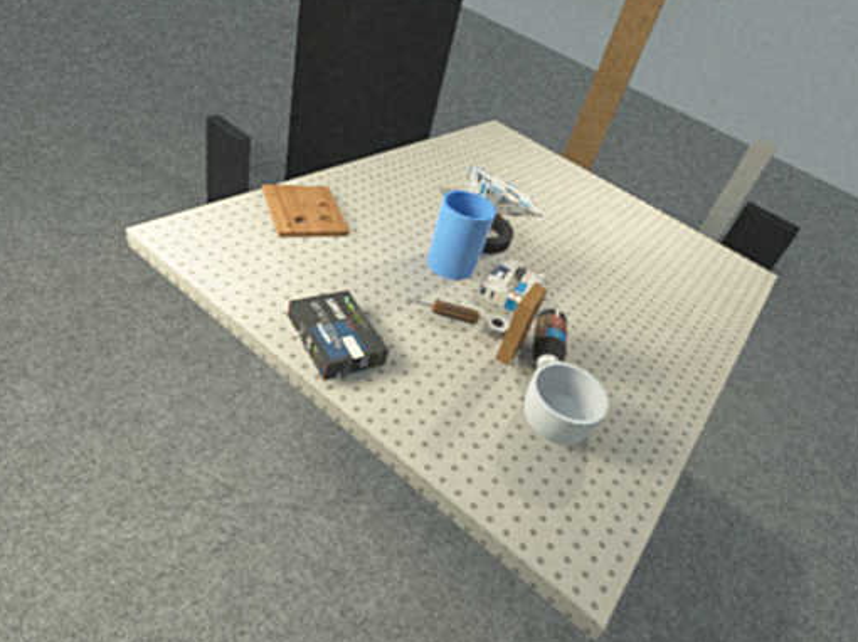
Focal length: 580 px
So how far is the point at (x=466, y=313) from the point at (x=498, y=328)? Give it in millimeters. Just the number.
51
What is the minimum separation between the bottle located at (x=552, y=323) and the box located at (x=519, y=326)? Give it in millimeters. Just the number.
10
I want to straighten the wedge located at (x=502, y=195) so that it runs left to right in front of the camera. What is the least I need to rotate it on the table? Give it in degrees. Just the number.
17
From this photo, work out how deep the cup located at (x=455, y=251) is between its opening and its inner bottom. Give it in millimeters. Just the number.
114
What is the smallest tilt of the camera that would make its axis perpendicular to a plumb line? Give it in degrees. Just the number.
41
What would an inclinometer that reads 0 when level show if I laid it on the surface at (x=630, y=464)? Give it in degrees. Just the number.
0
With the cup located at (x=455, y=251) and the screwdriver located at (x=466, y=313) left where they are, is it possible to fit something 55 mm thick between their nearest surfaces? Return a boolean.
true
